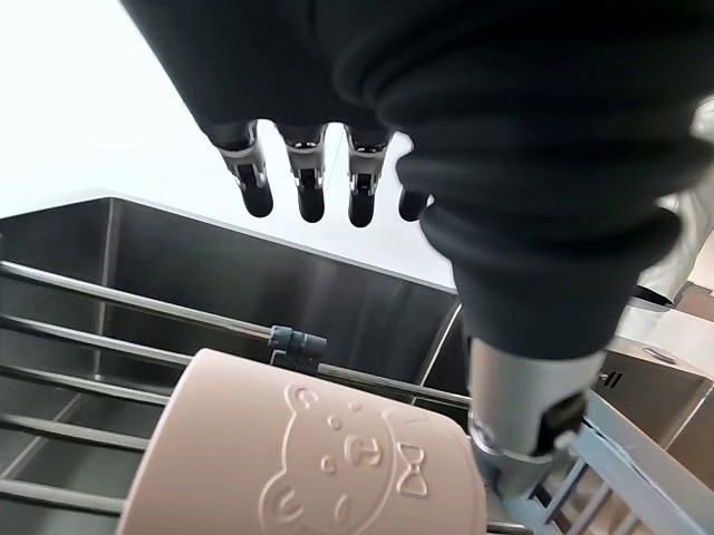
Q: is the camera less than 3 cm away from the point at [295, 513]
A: No.
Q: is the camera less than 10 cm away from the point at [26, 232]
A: No.
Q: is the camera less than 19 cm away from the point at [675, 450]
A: No.
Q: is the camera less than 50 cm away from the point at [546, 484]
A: Yes.
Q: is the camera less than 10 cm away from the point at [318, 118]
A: Yes.
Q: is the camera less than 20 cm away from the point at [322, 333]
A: No.
